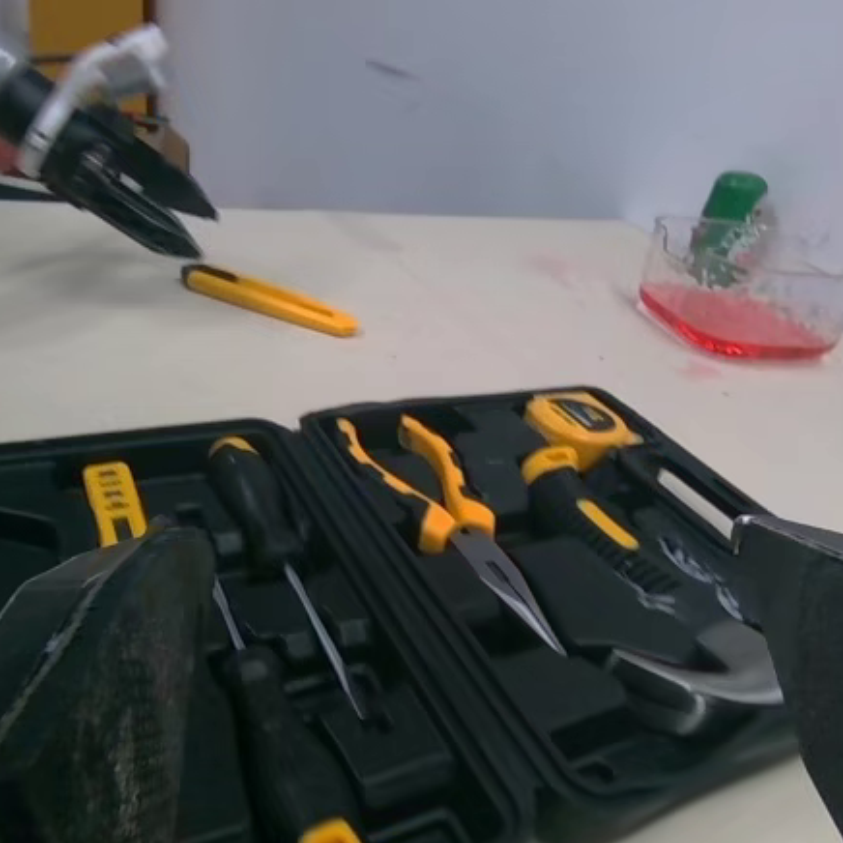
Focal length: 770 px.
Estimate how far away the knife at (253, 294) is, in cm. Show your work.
True size ≈ 13.6 cm
Edge pixels: (181, 272), (359, 327)
Size in pixels = √((359 − 181)² + (327 − 272)²) = 186 px
Distance from the camera = focal length × true size ÷ size in pixels = 770 × 13.6 ÷ 186 = 56.3 cm
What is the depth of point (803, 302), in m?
0.596
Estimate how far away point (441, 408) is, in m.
0.394
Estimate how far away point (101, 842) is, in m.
0.063
